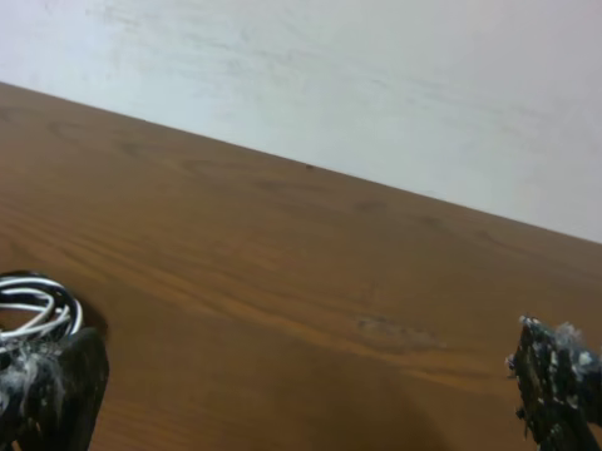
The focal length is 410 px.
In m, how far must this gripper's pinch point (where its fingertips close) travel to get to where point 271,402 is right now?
0.197

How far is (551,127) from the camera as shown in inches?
20.78

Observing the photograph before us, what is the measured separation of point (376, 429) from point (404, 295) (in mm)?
152

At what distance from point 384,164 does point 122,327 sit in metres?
0.423

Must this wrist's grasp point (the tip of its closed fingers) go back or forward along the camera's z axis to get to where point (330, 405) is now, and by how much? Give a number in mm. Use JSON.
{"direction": "forward", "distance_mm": 184}

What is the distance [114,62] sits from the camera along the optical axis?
603mm

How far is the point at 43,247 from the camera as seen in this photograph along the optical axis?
1.159 ft

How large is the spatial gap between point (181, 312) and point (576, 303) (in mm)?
417

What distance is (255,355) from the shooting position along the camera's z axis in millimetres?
302

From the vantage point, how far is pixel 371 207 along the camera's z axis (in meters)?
0.542

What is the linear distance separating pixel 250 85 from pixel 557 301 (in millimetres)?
473

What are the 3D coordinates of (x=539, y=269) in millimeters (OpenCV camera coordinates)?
(292, 54, 492)

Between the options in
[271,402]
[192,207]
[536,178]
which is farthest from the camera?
[536,178]

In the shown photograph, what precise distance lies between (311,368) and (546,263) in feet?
1.209

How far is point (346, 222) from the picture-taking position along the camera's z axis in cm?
49.4

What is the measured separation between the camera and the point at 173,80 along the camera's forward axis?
1.963 feet

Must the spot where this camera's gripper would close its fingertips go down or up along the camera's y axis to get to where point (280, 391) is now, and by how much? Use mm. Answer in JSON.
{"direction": "down", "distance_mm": 80}

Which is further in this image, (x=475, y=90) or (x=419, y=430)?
(x=475, y=90)

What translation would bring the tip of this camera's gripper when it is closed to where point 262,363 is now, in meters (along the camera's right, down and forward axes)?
(-0.028, 0.066, 0.202)

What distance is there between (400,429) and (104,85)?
619 millimetres

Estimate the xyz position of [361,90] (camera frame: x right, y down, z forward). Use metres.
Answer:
(0.083, -0.184, 0.553)

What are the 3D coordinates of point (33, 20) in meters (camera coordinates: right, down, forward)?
(-0.397, -0.304, 0.598)

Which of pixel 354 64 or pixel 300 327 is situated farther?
pixel 354 64

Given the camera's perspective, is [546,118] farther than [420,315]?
Yes

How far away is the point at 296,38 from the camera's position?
0.538 metres

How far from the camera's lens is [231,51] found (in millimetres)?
563

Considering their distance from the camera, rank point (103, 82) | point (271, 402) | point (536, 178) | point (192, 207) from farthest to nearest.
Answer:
1. point (103, 82)
2. point (536, 178)
3. point (192, 207)
4. point (271, 402)
